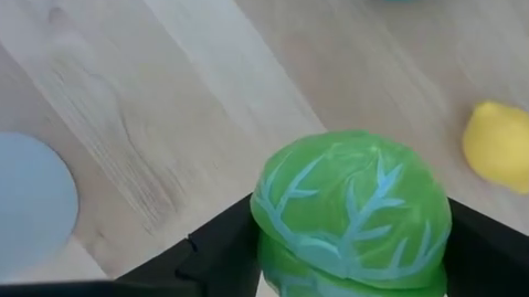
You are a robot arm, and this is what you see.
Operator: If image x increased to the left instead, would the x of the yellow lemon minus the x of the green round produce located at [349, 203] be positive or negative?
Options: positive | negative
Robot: negative
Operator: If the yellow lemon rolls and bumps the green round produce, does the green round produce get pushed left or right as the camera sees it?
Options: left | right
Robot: left
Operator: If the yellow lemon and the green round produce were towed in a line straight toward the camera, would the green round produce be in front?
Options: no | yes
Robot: yes
